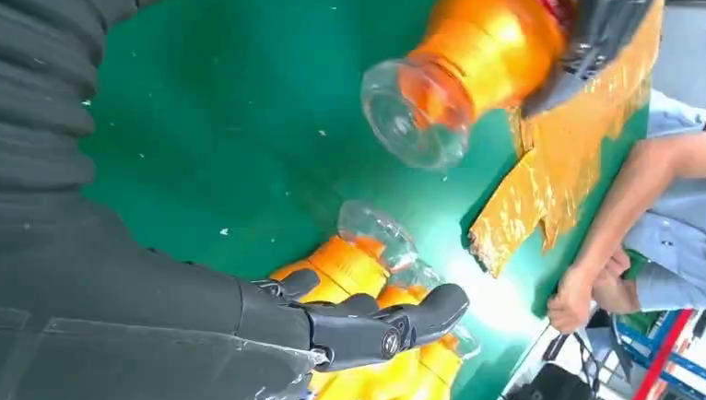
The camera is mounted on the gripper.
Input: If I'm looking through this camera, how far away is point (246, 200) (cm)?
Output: 24.3 cm
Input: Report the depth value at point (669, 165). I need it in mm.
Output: 657 mm
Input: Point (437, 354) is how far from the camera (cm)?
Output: 38.5 cm
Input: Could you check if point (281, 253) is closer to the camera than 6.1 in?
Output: no
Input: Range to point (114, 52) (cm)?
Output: 17.5 cm
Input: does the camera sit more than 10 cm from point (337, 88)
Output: yes
